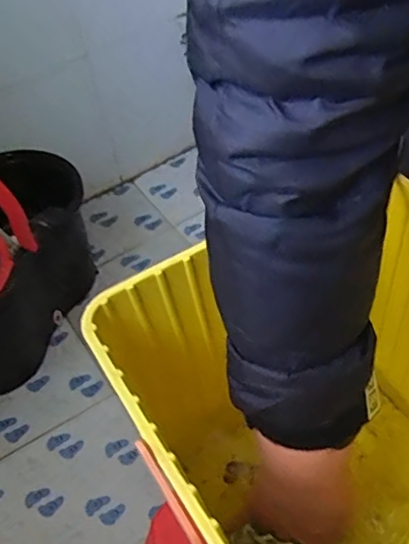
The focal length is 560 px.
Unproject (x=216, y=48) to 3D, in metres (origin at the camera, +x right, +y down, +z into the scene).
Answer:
(0.005, -0.082, 0.226)

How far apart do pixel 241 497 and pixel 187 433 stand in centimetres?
7.7

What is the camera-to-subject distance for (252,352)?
0.306m

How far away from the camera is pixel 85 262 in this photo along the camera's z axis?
120.3 centimetres

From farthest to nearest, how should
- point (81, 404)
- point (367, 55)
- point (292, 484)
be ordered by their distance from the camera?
point (81, 404), point (292, 484), point (367, 55)

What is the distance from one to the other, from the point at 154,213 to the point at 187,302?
3.161 ft

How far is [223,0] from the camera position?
216 mm

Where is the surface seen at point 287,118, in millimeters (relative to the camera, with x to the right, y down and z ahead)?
(33, -59, 232)

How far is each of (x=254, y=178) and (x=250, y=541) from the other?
1.020 ft

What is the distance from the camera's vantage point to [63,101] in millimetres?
1235

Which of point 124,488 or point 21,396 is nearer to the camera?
point 124,488

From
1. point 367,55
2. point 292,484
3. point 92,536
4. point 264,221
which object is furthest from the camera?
point 92,536

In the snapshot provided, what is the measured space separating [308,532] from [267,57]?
33.7 centimetres

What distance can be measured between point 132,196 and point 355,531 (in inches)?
43.68

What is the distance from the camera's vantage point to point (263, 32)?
212 mm

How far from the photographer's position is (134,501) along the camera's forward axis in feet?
2.835

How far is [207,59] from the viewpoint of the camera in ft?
0.773

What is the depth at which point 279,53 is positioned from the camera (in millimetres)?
215

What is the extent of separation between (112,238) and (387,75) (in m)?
1.130

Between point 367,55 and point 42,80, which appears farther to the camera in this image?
point 42,80

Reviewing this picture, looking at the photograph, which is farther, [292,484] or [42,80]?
[42,80]

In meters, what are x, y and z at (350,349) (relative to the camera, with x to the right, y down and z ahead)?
(0.083, 0.045, 0.311)

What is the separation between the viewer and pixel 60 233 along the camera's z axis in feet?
3.563
